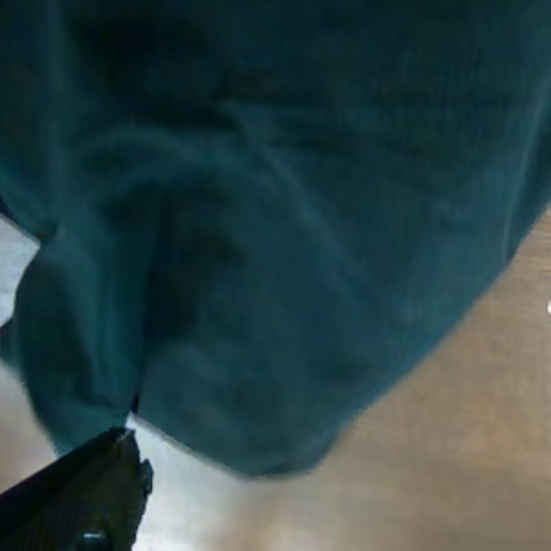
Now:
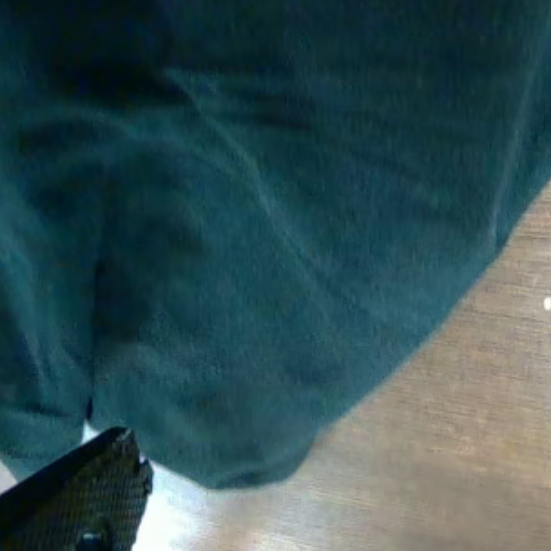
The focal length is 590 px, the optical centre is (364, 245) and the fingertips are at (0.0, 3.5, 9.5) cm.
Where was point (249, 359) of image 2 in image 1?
[283, 358]
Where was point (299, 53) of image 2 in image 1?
[342, 90]
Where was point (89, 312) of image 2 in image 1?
[141, 314]
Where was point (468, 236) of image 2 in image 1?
[483, 248]
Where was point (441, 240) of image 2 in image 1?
[460, 251]
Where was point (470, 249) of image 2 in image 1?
[485, 259]
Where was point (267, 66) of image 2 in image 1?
[312, 100]
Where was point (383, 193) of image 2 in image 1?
[411, 210]
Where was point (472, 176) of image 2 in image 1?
[488, 196]
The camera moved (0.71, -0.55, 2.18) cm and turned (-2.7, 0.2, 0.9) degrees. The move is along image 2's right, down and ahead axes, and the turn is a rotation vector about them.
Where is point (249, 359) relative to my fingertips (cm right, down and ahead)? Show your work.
In image 1: (283, 358)
Lens distortion: small
Corrected for the turn = (283, 358) rotated by (2.7, -0.2, -0.9) degrees = (283, 331)
Parallax in x = 283 - 249 = 34 px
Pixels from centre = 283 - 364 = -81 px
Depth = (focal length * move right - pixels from centre * move ahead) / parallax = (590 * 0.71 - (-81) * 2.18) / 34 = (418.9 - (-176.58)) / 34 = 595.48 / 34 = 17.5 cm
Right of the camera = (x - centre x) * depth / focal length = (249 - 364) * 17.5 / 590 = -3.4 cm
Down from the camera = (y - centre y) * depth / focal length = (359 - 245) * 17.5 / 590 = 3.4 cm
Offset = (right, down, depth) - fingertips = (-3.4, 3.4, 17.5) - (0.0, 3.5, 9.5) = (-3.4, -0.1, 8.0) cm
Between the fingers? no
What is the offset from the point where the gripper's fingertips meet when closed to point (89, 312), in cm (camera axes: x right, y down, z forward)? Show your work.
In image 1: (141, 314)
Lens distortion: small
Corrected for the turn = (141, 314) rotated by (2.7, -0.2, -0.9) degrees = (141, 290)
Parallax in x = 141 - 89 = 52 px
Pixels from centre = 141 - 364 = -223 px
Depth = (focal length * move right - pixels from centre * move ahead) / parallax = (590 * 0.71 - (-223) * 2.18) / 52 = (418.9 - (-486.14)) / 52 = 905.04 / 52 = 17.4 cm
Right of the camera = (x - centre x) * depth / focal length = (89 - 364) * 17.4 / 590 = -8.1 cm
Down from the camera = (y - centre y) * depth / focal length = (312 - 245) * 17.4 / 590 = 2.0 cm
Offset = (right, down, depth) - fingertips = (-8.1, 2.0, 17.4) - (0.0, 3.5, 9.5) = (-8.1, -1.5, 7.9) cm
Between the fingers? no
